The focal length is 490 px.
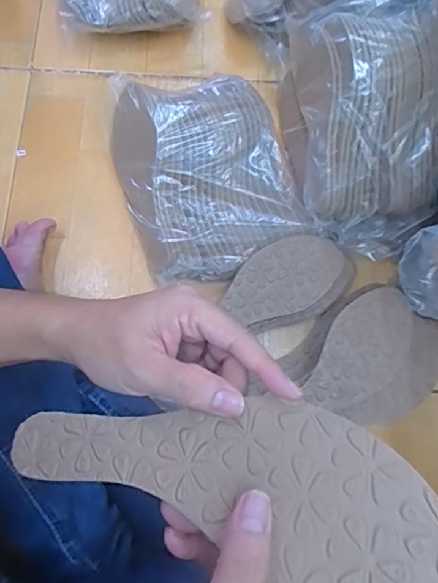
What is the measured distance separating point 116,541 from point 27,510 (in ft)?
0.269

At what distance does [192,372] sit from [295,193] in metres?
0.368

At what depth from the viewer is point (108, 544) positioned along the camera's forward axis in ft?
1.485

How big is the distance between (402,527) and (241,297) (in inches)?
12.98

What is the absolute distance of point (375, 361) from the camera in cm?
54.7

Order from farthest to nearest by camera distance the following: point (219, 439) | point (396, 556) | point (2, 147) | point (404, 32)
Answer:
point (2, 147)
point (404, 32)
point (219, 439)
point (396, 556)

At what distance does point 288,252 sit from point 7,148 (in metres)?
0.376

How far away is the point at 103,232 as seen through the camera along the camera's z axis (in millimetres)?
592

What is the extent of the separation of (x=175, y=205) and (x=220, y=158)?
3.06 inches

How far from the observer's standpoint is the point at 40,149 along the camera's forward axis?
1.978 ft

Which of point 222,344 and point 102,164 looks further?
point 102,164

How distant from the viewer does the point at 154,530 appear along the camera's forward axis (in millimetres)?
457

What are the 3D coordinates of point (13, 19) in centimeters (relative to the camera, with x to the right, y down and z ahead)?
(-29.6, -39.2, 63.3)

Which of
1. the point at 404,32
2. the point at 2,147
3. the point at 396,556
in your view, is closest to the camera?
the point at 396,556

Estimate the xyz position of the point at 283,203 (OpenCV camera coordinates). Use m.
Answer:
(0.076, -0.108, 0.580)

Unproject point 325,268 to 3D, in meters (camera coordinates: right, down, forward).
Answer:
(0.119, -0.031, 0.568)

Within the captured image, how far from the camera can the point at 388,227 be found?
1.829 feet

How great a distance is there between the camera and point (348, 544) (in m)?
0.245

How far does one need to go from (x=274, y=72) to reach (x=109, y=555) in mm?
584

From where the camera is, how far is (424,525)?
241mm

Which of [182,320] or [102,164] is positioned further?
[102,164]

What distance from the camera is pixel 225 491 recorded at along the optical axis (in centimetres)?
26.3

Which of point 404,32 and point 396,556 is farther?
point 404,32
